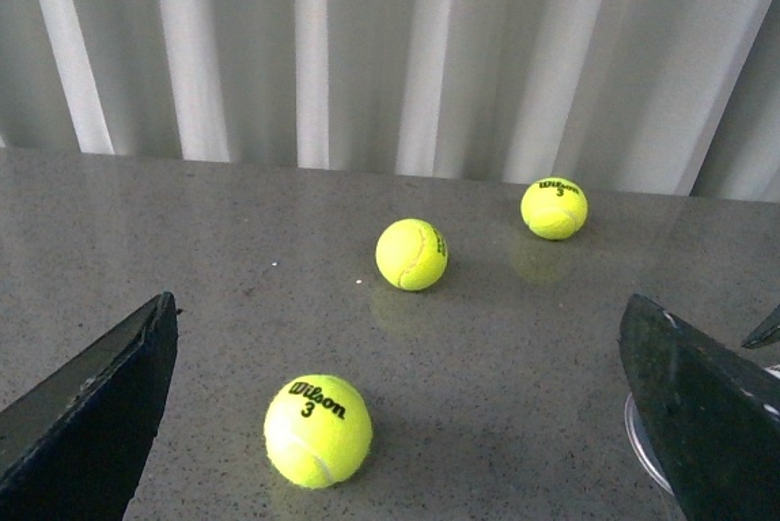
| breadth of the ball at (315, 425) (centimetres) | 6.6 |
